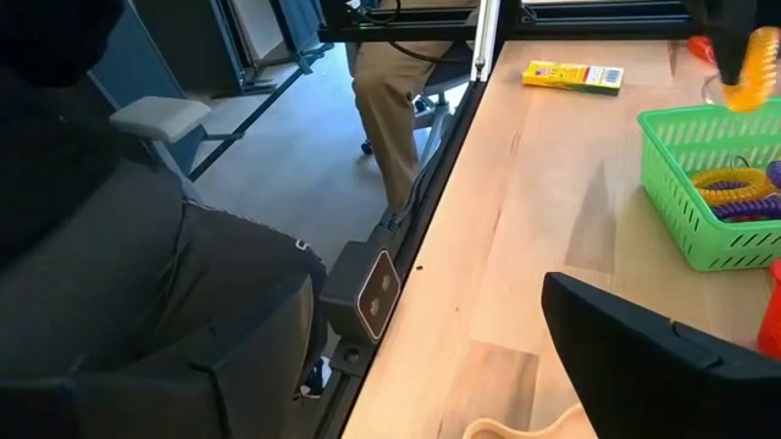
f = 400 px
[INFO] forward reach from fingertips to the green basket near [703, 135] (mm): 192
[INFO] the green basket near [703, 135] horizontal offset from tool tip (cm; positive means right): 21
